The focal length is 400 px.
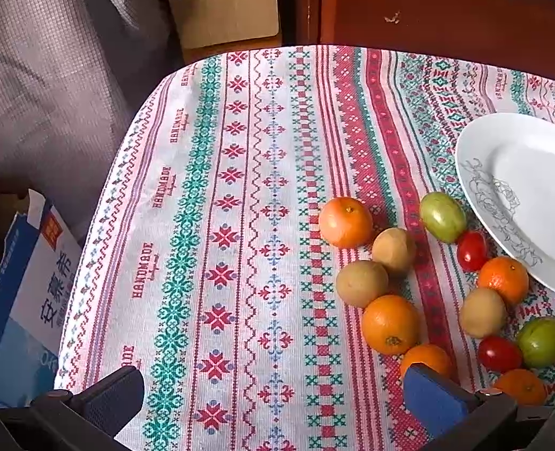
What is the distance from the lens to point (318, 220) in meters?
0.248

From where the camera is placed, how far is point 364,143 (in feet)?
1.032

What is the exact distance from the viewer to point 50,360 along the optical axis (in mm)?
382

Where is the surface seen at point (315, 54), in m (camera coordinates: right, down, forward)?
(0.035, -0.160, 0.347)

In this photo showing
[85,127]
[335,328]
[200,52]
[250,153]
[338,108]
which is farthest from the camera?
[200,52]

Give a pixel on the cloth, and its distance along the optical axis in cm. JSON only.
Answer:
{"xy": [221, 223], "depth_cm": 26.1}

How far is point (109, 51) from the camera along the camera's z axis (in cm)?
38.7

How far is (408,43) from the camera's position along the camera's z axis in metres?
0.342

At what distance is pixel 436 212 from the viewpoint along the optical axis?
0.242m

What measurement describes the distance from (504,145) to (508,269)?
0.150 m

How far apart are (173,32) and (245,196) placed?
1.009 ft

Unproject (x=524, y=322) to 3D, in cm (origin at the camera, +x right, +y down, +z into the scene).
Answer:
(15.6, 5.6, 21.1)

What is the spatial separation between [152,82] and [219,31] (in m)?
0.104

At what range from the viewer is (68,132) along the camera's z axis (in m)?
0.417

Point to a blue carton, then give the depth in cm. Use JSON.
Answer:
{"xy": [28, 288], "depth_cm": 35.8}

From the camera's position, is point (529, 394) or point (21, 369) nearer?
point (529, 394)

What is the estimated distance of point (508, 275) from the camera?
20.7 centimetres

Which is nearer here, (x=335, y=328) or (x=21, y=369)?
(x=335, y=328)

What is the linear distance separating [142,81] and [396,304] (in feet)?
1.333
